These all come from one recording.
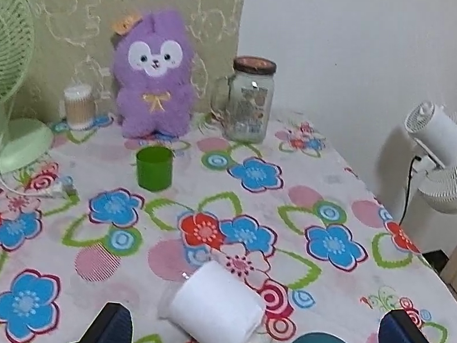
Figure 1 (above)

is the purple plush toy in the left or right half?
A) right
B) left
B)
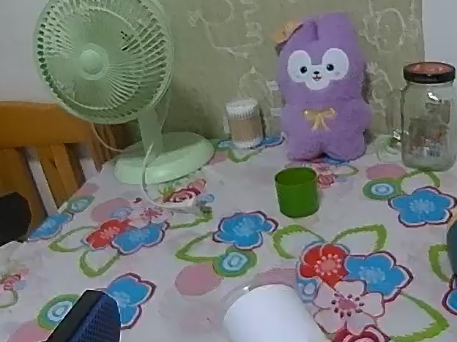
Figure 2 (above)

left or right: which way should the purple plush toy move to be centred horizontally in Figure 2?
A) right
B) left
B)
